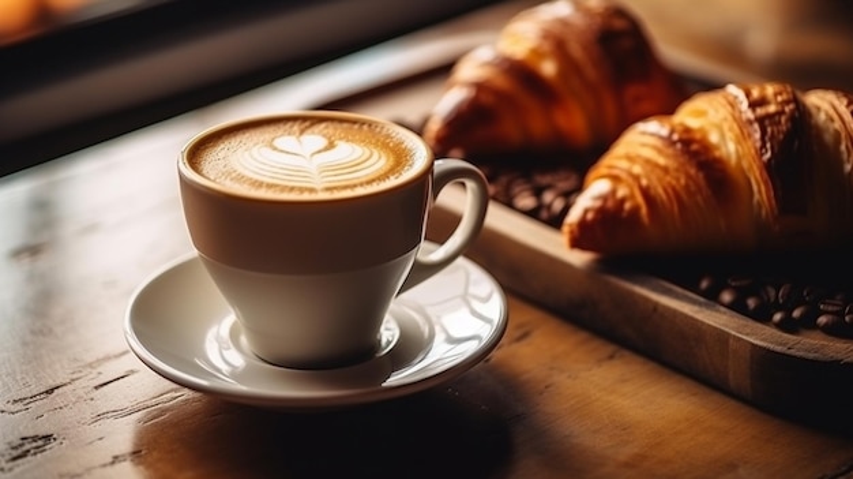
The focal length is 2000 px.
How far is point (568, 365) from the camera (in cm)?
81.0
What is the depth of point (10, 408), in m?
0.766
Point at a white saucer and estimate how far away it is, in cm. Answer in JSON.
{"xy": [236, 374], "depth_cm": 75.3}
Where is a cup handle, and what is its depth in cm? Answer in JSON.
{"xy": [465, 223], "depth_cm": 80.2}
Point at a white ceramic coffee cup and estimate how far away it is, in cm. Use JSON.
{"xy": [320, 239], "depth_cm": 72.4}
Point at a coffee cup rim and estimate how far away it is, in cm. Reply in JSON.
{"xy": [300, 199], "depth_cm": 71.8}
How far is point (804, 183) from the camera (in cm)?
84.3
